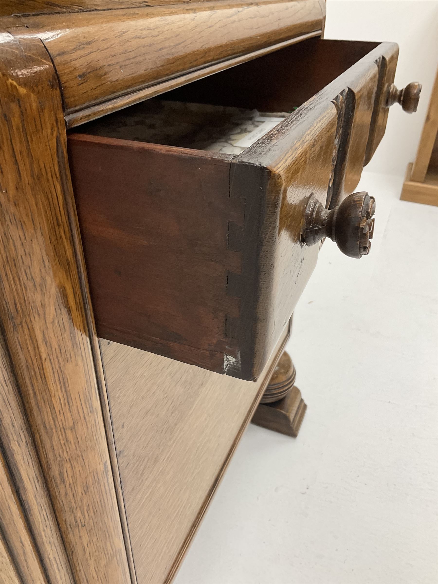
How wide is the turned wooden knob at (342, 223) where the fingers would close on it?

3.4 cm

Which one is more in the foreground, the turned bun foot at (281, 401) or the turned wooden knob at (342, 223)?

the turned wooden knob

